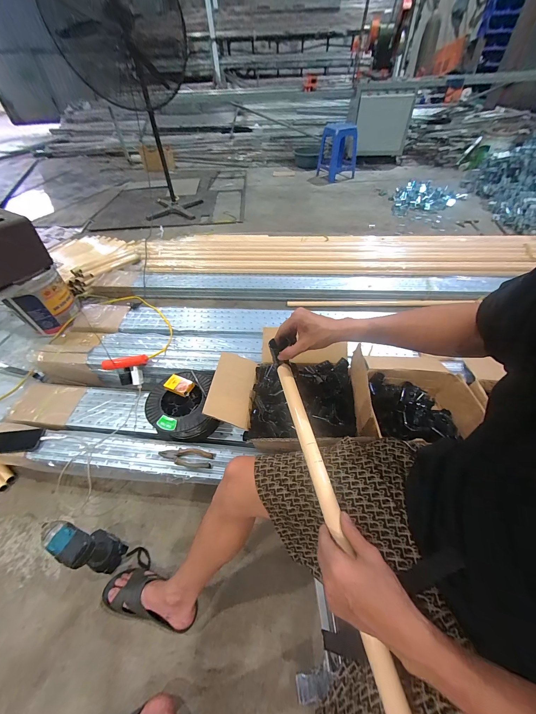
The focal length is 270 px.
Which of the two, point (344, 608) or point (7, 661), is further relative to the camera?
point (7, 661)

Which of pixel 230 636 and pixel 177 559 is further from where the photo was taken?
pixel 177 559

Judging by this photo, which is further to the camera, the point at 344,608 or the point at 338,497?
the point at 338,497

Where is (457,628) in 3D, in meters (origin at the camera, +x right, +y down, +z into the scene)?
(0.224, 0.322, 0.309)

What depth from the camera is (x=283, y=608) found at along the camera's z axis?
685 mm

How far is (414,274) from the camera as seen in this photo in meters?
1.492

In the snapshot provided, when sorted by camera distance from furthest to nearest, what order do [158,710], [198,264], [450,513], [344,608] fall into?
[198,264], [158,710], [450,513], [344,608]

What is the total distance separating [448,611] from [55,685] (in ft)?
2.912

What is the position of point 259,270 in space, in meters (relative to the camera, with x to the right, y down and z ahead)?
(-0.050, -0.502, 1.591)

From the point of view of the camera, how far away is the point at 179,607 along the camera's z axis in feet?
2.065

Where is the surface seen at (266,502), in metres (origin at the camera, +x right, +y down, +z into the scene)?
(-0.004, 0.263, 0.480)

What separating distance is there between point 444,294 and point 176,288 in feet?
4.711

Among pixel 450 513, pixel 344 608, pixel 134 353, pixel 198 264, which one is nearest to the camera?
pixel 344 608

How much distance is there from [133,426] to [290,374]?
2.338 ft

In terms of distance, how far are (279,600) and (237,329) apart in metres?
0.986

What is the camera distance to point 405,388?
89.9cm

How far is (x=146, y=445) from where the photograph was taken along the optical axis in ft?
2.794

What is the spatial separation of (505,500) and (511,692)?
26.2 cm

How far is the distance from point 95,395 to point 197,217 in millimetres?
1788

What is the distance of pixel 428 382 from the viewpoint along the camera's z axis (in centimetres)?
94.5

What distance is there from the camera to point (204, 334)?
1277mm

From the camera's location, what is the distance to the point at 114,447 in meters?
0.842

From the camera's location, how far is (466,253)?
1.558m
